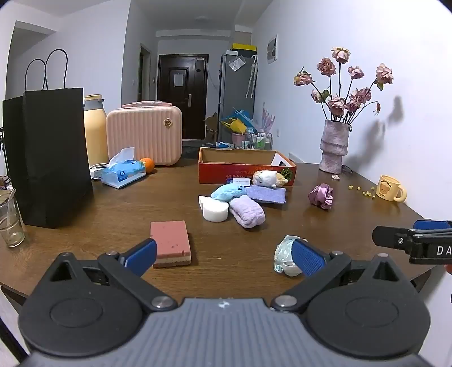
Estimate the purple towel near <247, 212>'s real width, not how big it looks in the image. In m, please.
The physical width of the purple towel near <247, 212> comes out to 0.059 m.
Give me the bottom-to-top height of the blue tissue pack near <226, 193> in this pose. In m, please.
The blue tissue pack near <226, 193> rises 0.066 m from the table.
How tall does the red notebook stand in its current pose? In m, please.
The red notebook rises 0.033 m from the table.
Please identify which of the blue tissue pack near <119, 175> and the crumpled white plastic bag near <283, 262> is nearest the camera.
Of the crumpled white plastic bag near <283, 262> and the blue tissue pack near <119, 175>, the one nearer the lens is the crumpled white plastic bag.
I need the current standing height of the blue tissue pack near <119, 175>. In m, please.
In this pose, the height of the blue tissue pack near <119, 175> is 0.063 m.
